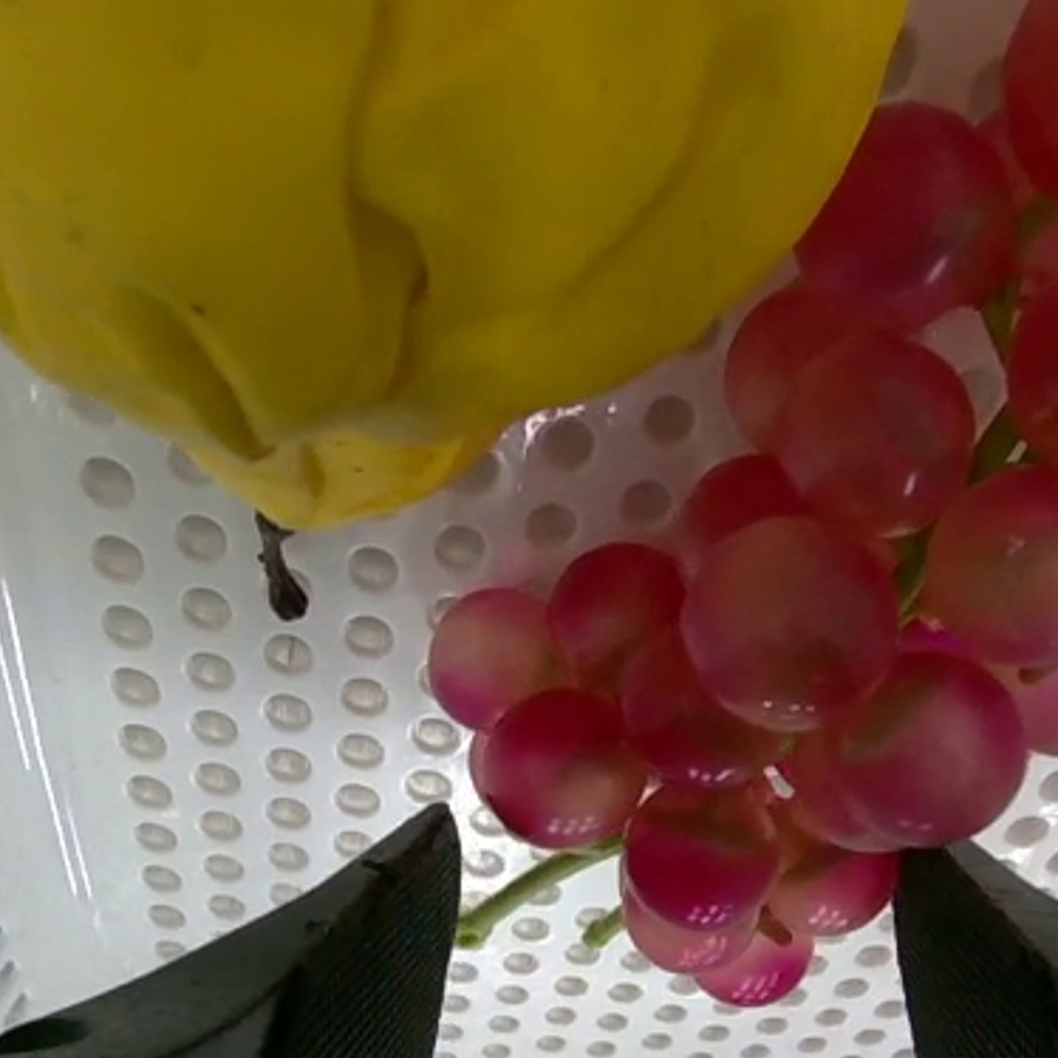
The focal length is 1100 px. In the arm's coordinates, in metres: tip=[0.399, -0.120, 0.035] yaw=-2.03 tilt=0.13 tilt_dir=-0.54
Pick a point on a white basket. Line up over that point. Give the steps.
White basket: at (63, 756)
Where the gripper would land: (662, 735)
Offset right in the image ~ -0.086 m
Offset up in the image ~ -0.002 m
Image right, in the arm's axes = (cos(yaw), sin(yaw)) = (cos(-2.03), sin(-2.03)) = (-0.443, -0.896)
Image up, in the arm's axes = (-sin(yaw), cos(yaw)) = (0.896, -0.443)
Move = offset right * image right + offset up * image up = -0.086 * (-0.443, -0.896) + (-0.002) * (0.896, -0.443) = (0.036, 0.078) m
New position = tip + move = (0.399, -0.120) + (0.036, 0.078) = (0.435, -0.042) m
Length of the move = sqrt(0.036**2 + 0.078**2) = 0.086 m
Already lined up (within 0.02 m)? 0.086 >= 0.02, so no
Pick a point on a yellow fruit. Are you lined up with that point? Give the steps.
Yellow fruit: at (332, 239)
Where the gripper would land: (662, 735)
Offset right in the image ~ -0.013 m
Offset up in the image ~ 0.096 m
Image right, in the arm's axes = (cos(yaw), sin(yaw)) = (cos(-2.03), sin(-2.03)) = (-0.443, -0.896)
Image up, in the arm's axes = (-sin(yaw), cos(yaw)) = (0.896, -0.443)
Move = offset right * image right + offset up * image up = -0.013 * (-0.443, -0.896) + 0.096 * (0.896, -0.443) = (0.092, -0.031) m
New position = tip + move = (0.399, -0.120) + (0.092, -0.031) = (0.491, -0.151) m
Length of the move = sqrt(0.092**2 + (-0.031)**2) = 0.097 m
Lined up (within 0.02 m)? 0.097 >= 0.02, so no
